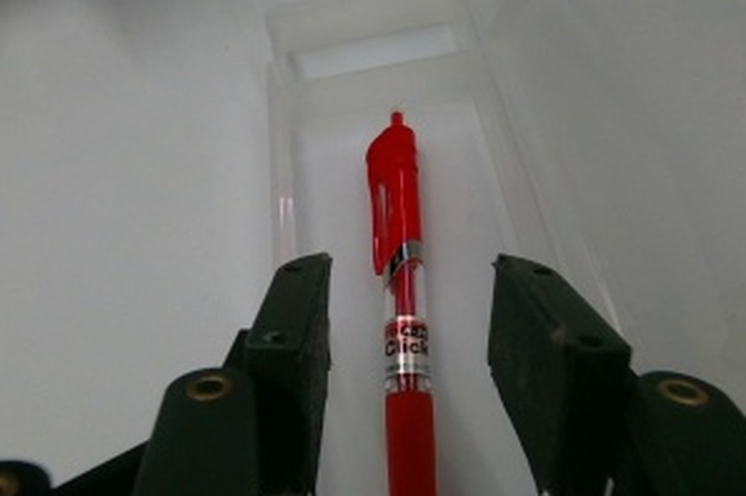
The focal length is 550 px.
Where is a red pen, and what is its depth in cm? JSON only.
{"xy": [391, 151], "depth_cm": 17.0}
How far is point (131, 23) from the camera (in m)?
0.242
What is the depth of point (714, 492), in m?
0.052
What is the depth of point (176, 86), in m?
0.217
